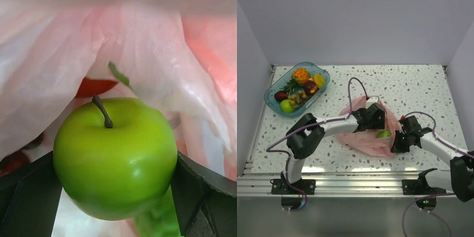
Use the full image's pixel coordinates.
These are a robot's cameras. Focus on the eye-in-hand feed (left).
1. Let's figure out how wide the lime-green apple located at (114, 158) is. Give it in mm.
69 millimetres
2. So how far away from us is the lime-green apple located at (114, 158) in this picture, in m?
0.094 metres
